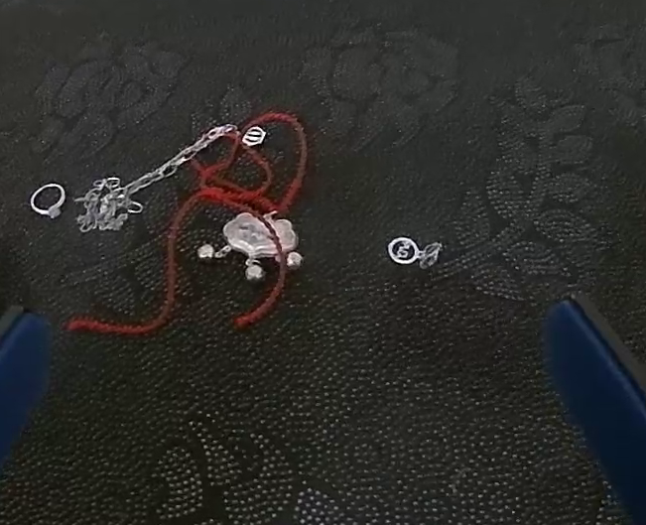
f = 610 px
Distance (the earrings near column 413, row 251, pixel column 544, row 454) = 11 cm
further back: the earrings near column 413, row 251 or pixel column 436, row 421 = The earrings near column 413, row 251
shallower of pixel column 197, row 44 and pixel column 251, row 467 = Pixel column 251, row 467
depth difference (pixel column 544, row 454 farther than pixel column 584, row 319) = 11 cm
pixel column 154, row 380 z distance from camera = 24 cm
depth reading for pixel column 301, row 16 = 37 cm
